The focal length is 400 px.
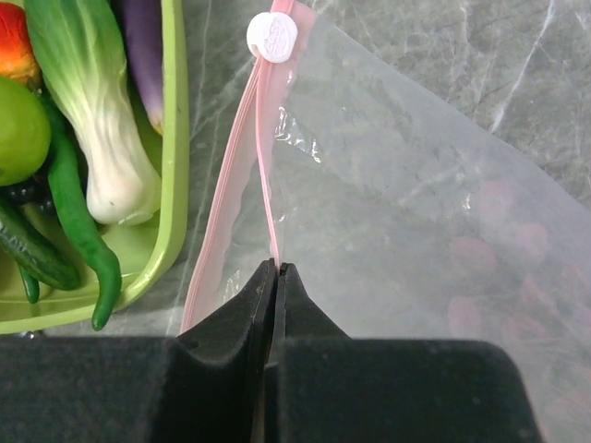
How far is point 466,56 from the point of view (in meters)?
0.32

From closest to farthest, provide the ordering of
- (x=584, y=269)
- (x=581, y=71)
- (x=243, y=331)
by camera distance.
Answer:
1. (x=243, y=331)
2. (x=584, y=269)
3. (x=581, y=71)

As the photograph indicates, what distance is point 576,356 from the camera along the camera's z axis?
281 mm

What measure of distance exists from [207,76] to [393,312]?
0.839ft

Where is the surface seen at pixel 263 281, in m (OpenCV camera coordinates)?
(-0.009, 0.018, 0.119)

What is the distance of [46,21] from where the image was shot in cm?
29.7

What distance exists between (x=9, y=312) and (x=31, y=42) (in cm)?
21.1

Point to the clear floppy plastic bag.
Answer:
[449, 211]

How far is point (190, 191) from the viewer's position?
341mm

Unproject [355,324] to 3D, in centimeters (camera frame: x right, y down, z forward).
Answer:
(4.6, 7.9, 30.6)

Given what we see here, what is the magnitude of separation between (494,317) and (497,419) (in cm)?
29.8

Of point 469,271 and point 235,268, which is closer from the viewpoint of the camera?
point 469,271

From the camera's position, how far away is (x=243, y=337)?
3.09 inches

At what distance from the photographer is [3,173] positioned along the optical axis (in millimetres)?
285

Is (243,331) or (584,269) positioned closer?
(243,331)

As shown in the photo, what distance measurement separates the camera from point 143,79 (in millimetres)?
320

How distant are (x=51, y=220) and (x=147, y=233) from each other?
0.09 metres

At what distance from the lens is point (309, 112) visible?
13.16 inches
